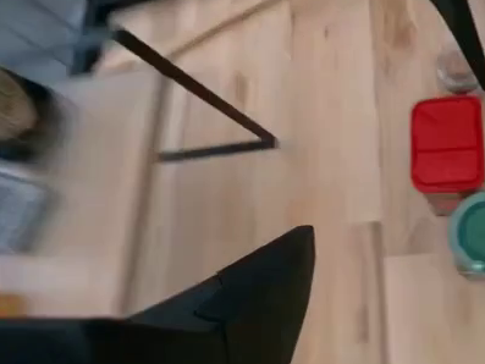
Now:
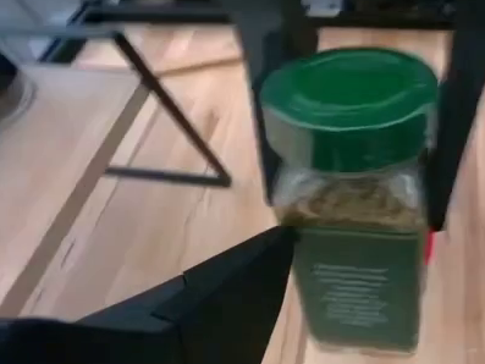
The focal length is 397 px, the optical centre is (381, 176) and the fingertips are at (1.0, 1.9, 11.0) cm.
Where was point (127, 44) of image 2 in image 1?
[134, 39]
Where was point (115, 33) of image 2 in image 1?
[122, 34]
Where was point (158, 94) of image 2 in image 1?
[177, 80]
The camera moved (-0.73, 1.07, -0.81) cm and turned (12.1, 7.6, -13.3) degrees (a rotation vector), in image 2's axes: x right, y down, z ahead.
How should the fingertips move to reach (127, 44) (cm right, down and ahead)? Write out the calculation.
In image 1: (134, 39)
Lens distortion: small
Without the rotation = (134, 39) rotated by (-12.1, -7.6, 13.3) degrees = (105, 60)
Shift in x = 105 − 127 = -22 px
Pixels from centre = 105 − 381 = -276 px
Depth = (focal length × move right − pixels from centre × move ahead) / shift = (397 × (-0.73) − (-276) × (-0.81)) / (-22) = (-289.81 − 223.56) / (-22) = -513.37 / (-22) = 23.3 cm
Right of the camera ≈ -15.1 cm
Down from the camera ≈ -7.9 cm
From the fingertips = (right, down, depth) − fingertips = (-15.1, -7.9, 23.3) − (1.0, 1.9, 11.0) = (-16.1, -9.8, 12.3) cm
Between the fingers? no
